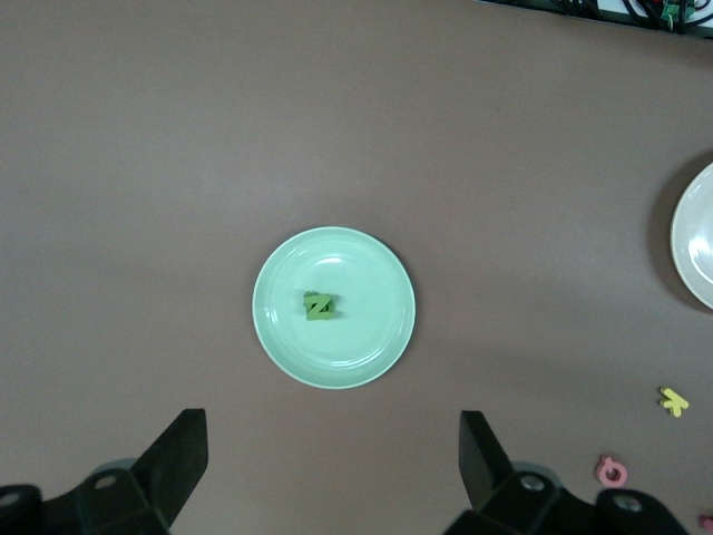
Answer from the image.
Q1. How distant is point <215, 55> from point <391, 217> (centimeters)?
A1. Close to 30.2 cm.

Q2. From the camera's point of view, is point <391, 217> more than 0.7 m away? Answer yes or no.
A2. No.

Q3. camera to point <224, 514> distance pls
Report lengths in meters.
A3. 0.587 m or so.

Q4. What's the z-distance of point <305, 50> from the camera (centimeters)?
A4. Roughly 52.9 cm from the viewpoint.

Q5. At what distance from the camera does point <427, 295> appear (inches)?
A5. That's 21.2 in.

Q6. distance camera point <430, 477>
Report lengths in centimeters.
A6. It's roughly 55.8 cm from the lens.

